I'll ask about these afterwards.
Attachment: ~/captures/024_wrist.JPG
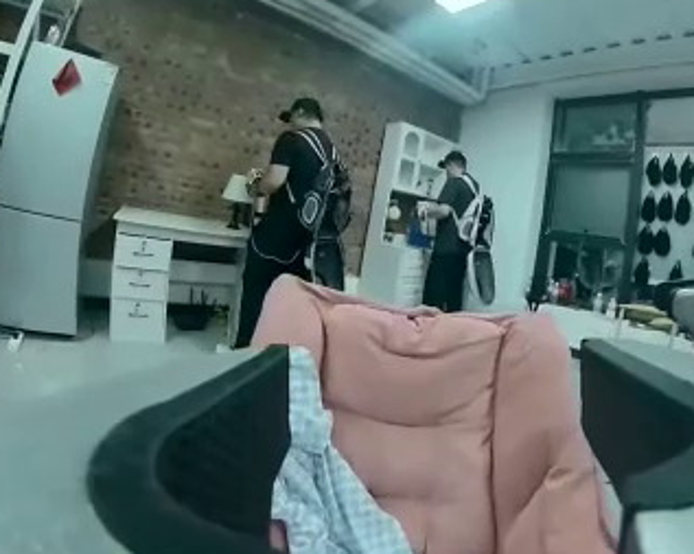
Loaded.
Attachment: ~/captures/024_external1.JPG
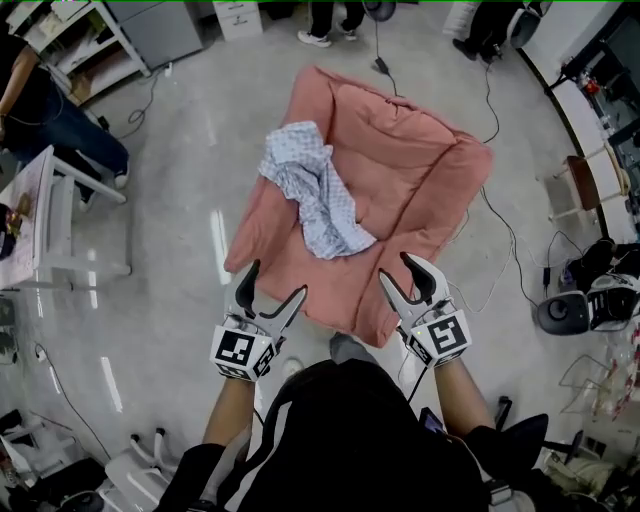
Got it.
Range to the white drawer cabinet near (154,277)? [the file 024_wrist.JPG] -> 1.88 metres.
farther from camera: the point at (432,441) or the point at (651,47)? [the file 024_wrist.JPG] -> Farther: the point at (651,47)
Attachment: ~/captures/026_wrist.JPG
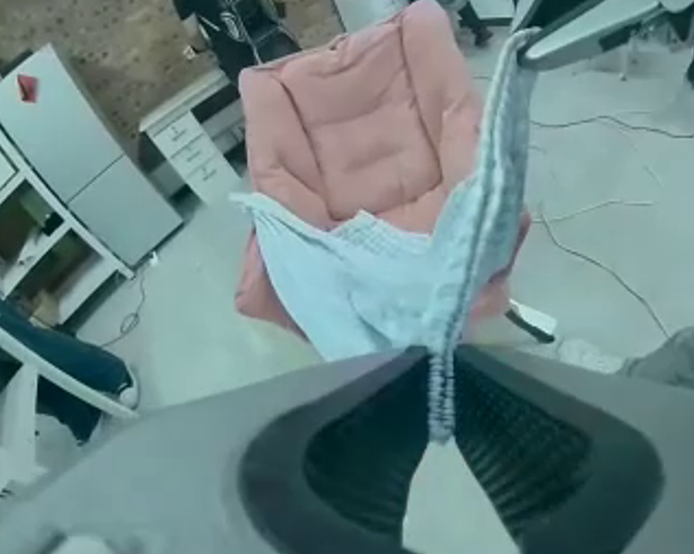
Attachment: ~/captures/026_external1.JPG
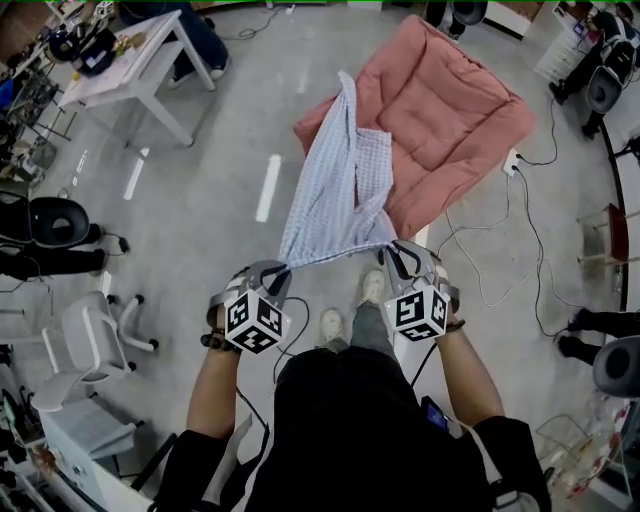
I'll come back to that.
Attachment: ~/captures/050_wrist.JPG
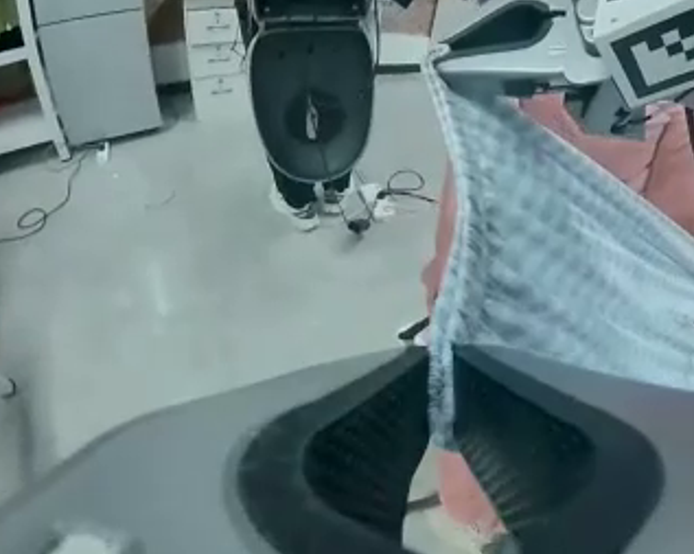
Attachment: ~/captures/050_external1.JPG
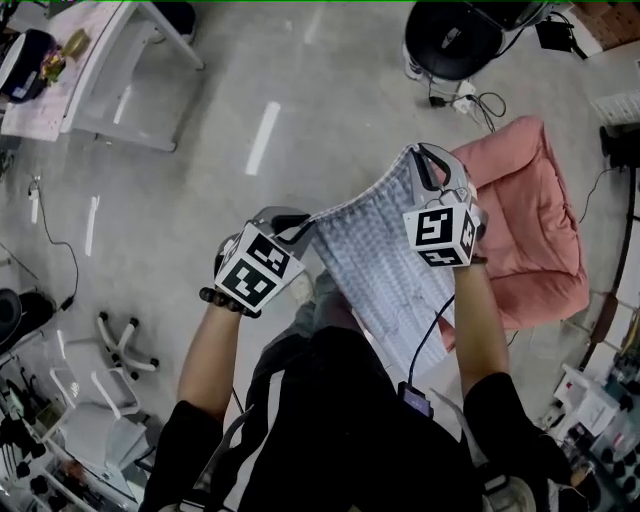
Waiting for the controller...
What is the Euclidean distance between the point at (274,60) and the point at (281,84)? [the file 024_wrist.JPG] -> Best guess: 0.20 metres.
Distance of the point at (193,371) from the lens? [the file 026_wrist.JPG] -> Looks like 1.51 metres.
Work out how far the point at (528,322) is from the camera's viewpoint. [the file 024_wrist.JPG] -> It's 0.66 metres away.
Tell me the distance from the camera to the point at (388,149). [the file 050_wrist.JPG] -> Roughly 1.69 metres from the viewpoint.
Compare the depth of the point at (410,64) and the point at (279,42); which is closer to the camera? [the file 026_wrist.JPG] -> Pretty sure it's the point at (410,64).
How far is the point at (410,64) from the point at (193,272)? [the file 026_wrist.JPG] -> roughly 1.69 metres
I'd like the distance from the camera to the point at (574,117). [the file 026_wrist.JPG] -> Depth: 1.29 metres.
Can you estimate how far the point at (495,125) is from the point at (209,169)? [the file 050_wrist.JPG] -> Best guess: 1.55 metres.
